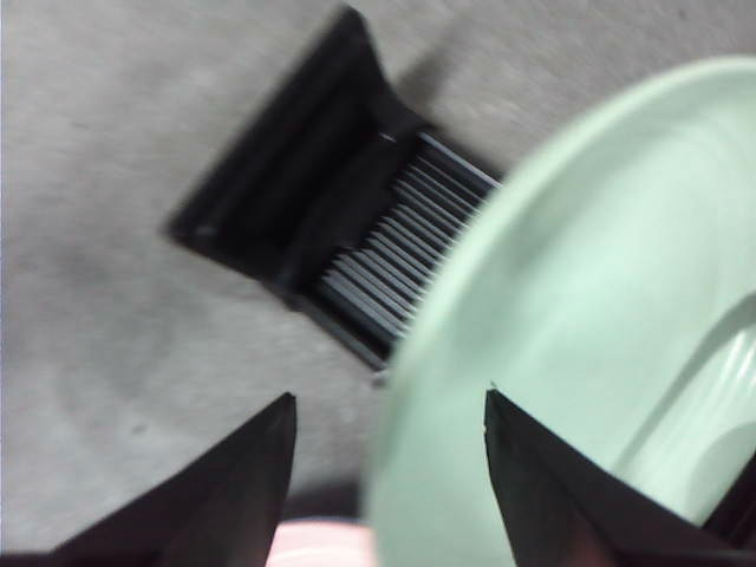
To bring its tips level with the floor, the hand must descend 13.9 centimeters.
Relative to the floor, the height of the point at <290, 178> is 5.0 centimeters.
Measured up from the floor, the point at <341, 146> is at 3.1 centimeters.
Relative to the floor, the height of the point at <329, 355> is 0.0 centimeters.
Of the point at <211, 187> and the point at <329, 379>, the point at <329, 379> is lower.
